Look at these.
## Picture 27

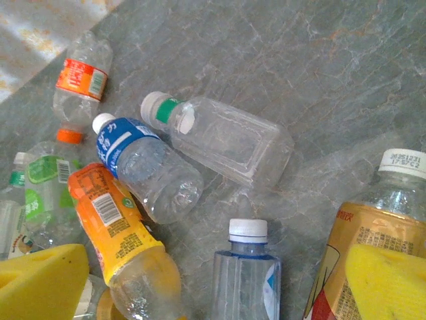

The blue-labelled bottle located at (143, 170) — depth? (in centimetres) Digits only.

24.3

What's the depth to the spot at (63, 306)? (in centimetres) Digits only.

8.0

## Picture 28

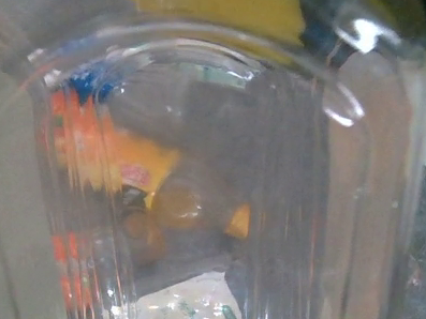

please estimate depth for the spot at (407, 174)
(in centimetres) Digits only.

46.2

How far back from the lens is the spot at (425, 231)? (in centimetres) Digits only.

44.6

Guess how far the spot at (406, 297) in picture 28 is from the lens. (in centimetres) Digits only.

40.0

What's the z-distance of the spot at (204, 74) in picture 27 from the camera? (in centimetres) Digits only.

31.4

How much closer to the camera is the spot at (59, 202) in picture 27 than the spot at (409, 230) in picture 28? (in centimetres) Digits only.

11.4

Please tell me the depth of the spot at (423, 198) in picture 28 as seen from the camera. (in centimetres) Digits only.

46.9

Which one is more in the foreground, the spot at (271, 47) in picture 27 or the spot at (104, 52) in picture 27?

spot at (271, 47) in picture 27

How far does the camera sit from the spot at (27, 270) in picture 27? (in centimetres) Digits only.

7.0

